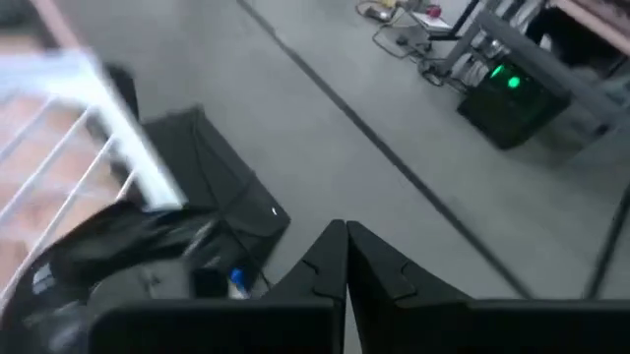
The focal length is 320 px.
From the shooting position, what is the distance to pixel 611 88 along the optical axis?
6.063 ft

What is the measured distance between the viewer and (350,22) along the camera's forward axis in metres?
2.581

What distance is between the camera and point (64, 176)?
209 millimetres

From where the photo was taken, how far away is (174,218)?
7.36 inches

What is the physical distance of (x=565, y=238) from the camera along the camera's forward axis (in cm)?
180.8

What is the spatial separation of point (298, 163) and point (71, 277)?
4.736 feet

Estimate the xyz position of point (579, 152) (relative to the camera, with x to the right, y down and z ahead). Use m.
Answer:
(1.979, -0.196, 2.354)

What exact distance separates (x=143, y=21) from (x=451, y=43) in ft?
7.537

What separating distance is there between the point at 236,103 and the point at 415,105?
46.89 inches

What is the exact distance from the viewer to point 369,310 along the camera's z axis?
0.245 feet

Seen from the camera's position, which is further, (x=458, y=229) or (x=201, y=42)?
(x=201, y=42)

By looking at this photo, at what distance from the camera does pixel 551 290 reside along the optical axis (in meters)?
1.565

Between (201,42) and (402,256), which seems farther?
(201,42)

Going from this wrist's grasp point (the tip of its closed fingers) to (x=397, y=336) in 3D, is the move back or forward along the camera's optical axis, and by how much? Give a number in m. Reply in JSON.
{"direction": "back", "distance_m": 0.052}

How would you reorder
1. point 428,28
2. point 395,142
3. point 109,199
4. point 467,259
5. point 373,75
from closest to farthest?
point 109,199 → point 467,259 → point 395,142 → point 373,75 → point 428,28

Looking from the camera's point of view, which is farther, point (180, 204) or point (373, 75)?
point (373, 75)

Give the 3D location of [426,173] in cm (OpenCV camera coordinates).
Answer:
(63.5, -3.1, 180.1)

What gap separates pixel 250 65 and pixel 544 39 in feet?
5.926

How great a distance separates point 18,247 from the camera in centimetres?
17.8

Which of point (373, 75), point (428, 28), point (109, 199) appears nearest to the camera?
point (109, 199)

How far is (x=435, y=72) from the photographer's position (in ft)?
8.001

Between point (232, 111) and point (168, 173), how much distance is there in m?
0.945

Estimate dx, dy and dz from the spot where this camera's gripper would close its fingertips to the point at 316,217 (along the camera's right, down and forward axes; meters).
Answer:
(-0.002, 0.156, 1.328)

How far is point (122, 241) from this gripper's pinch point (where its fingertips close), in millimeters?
127

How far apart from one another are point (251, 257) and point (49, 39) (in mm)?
552

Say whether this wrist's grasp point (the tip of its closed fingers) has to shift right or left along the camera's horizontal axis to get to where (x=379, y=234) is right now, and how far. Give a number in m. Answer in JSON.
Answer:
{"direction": "right", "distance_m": 0.292}

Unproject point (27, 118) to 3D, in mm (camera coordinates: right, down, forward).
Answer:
(-204, -43, 224)
